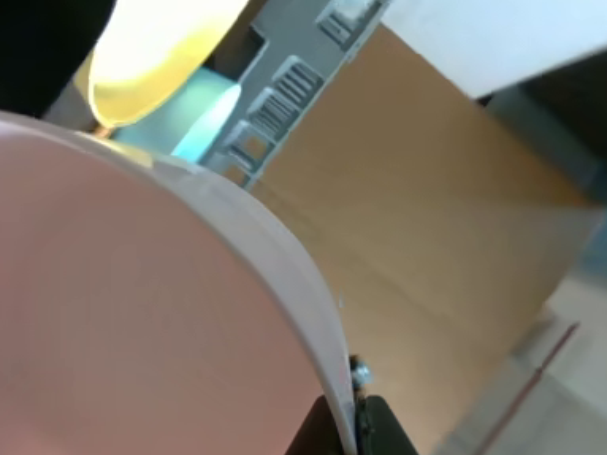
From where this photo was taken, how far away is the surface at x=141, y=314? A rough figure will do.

Depth: 13 cm.

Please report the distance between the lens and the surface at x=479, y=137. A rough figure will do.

The camera is 113 cm from the surface at x=479, y=137.

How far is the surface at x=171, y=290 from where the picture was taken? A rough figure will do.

Roughly 13 cm from the viewpoint.

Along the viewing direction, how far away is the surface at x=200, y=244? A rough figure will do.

That's 12 cm.

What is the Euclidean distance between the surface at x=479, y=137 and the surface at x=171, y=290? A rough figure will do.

Close to 111 cm.

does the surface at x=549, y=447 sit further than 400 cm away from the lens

no

